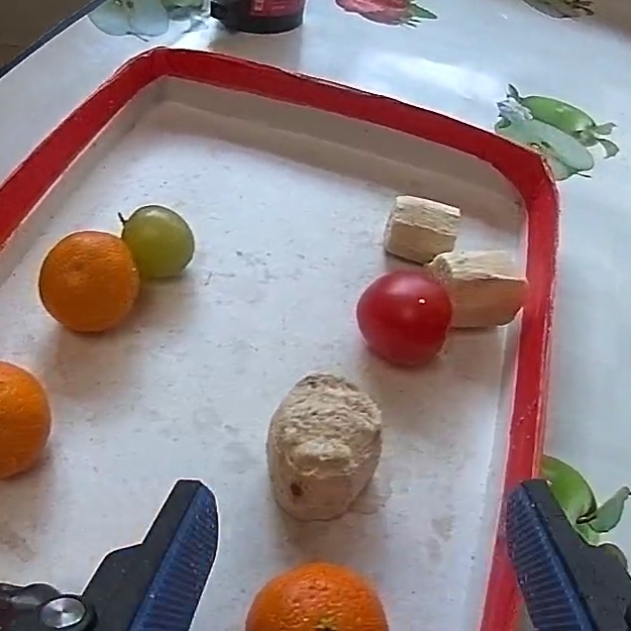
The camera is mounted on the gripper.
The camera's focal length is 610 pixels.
Is the small beige chunk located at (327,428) narrow enough relative to a 0.05 meters gripper opening?
A) No
B) Yes
=> B
Is the red tomato located at (403,312) too wide for fingers limited to a 0.02 meters opening?
A) Yes
B) No
=> A
With respect to the picture, does the red tomato located at (403,312) head down or up to reach the orange located at (316,625)?
A) down
B) up
=> A
Tell me whether the orange located at (316,625) has to head closer to the camera or farther from the camera to reach the red tomato located at (403,312).
A) closer
B) farther
=> B
Considering only the vertical axis of the image, is the small beige chunk down or up from the red tomato located at (403,312)?
A) up
B) down
=> B
